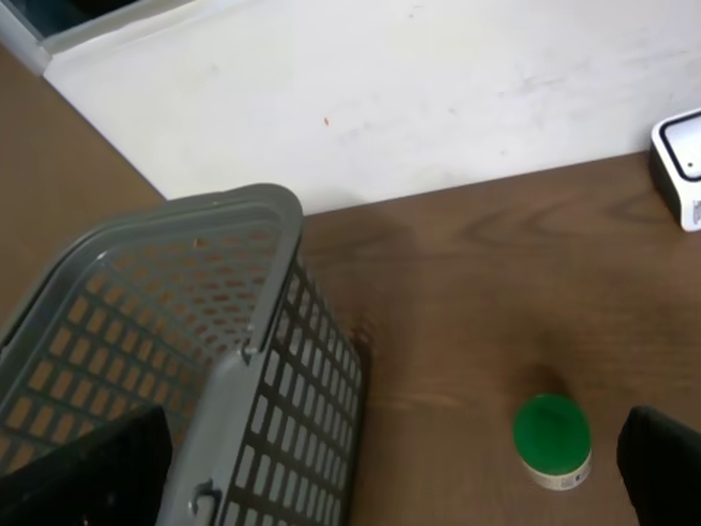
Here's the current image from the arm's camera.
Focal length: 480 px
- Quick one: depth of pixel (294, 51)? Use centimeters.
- 60.4 cm
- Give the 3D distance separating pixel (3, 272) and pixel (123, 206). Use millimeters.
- 210 mm
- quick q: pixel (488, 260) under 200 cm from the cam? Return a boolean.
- true
